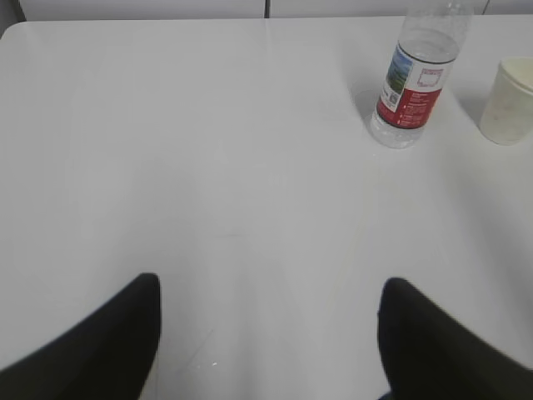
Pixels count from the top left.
fingertips—the bottle located at x=412, y=88 distance (cm)? Return JSON. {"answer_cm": 36.2}
left/right distance from the fingertips to the cup located at x=512, y=101
Give it in cm. Return JSON. Positive means right. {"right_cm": 26.6}
How deep is the cup located at x=512, y=101 relative to the fingertips, in the gripper's pointing direction (cm)? Return JSON. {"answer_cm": 35.9}
